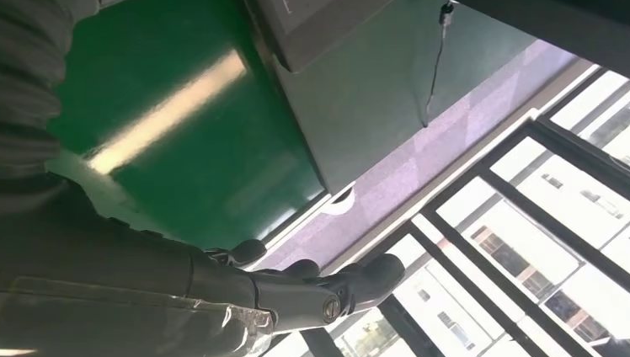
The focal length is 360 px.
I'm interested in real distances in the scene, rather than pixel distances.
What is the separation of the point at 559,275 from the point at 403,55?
101.59 inches

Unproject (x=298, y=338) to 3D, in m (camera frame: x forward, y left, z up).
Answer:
(2.611, 0.120, -1.158)

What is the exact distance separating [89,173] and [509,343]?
2.637m

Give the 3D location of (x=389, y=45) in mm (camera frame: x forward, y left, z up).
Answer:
(450, -92, 166)

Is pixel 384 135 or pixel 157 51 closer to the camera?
pixel 157 51

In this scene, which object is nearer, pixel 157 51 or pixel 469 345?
pixel 157 51

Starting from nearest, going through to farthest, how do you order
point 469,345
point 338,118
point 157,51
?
1. point 157,51
2. point 338,118
3. point 469,345

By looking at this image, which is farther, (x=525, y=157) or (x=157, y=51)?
(x=525, y=157)

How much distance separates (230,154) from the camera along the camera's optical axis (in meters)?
0.502

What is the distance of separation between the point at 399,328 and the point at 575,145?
1841 mm

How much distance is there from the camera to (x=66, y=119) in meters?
0.344

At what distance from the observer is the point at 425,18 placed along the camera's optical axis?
1.483 ft

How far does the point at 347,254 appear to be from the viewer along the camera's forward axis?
8.430 ft

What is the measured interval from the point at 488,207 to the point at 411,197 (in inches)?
26.43

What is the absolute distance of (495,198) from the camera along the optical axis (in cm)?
280.5

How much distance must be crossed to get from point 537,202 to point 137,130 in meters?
2.910

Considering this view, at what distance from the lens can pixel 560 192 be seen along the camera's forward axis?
264.2cm

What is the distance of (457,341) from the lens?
237.7 cm

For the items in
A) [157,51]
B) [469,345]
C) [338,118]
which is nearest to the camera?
[157,51]

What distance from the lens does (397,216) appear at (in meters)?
2.583

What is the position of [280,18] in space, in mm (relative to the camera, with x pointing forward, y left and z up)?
(306, 30, 136)

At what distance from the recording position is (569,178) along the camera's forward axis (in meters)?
2.667

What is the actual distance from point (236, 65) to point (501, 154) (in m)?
2.891
